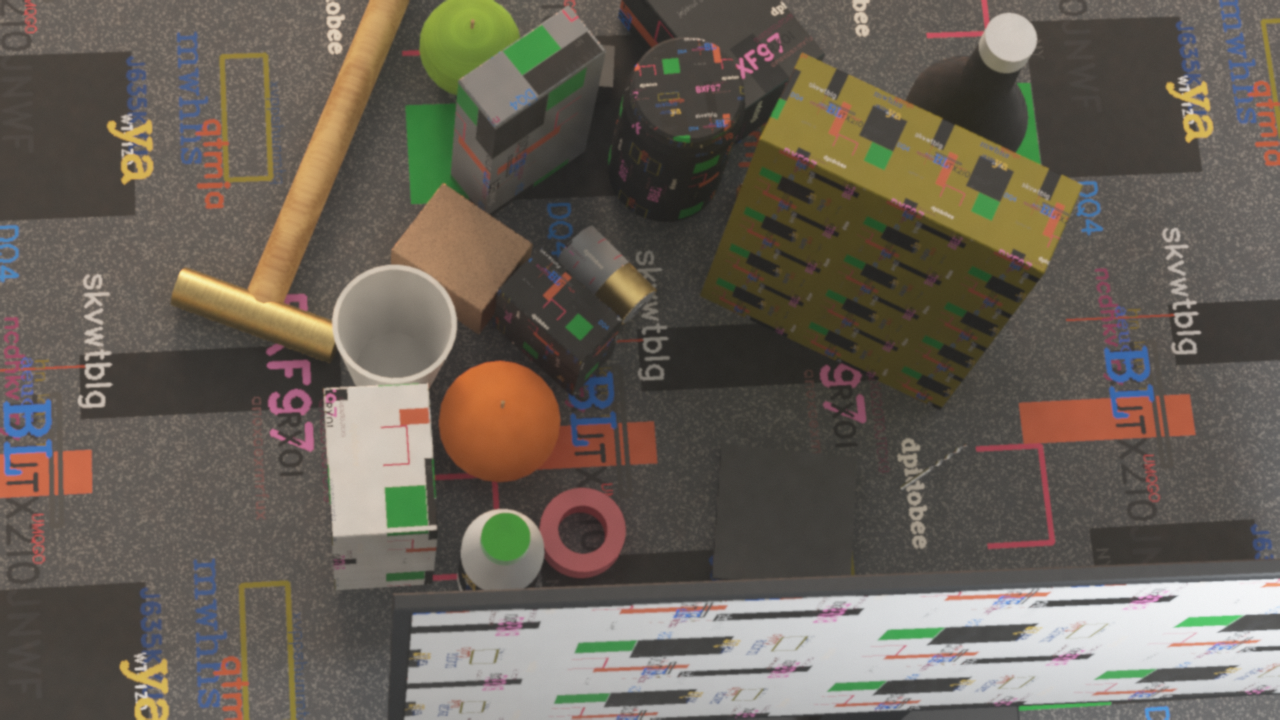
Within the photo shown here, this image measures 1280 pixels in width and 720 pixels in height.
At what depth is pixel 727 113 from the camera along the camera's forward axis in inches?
64.71

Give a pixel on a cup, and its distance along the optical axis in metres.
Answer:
(394, 326), 1.720 metres

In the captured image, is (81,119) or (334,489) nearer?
(334,489)

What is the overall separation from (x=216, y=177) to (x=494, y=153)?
22.0 cm

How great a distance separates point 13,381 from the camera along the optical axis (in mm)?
1699

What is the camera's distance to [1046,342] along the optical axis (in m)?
1.78

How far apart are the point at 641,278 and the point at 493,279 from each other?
101 millimetres

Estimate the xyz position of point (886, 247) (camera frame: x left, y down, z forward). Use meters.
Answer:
(-0.145, -0.066, 1.548)

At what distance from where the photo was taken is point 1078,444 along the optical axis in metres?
1.76

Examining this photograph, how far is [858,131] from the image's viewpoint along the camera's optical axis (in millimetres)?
1497

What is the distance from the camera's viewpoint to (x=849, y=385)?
5.754 ft

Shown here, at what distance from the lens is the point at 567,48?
1.62 metres

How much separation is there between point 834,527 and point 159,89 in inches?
21.21

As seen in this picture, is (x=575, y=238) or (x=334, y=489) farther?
(x=575, y=238)

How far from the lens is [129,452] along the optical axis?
169.3 centimetres

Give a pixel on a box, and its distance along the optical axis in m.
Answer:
[525, 112], 1.616 m

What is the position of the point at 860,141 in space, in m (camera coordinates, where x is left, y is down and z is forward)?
(-0.125, -0.124, 1.495)

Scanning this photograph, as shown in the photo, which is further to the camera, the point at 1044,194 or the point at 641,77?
the point at 641,77

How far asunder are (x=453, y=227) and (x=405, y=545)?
0.24m
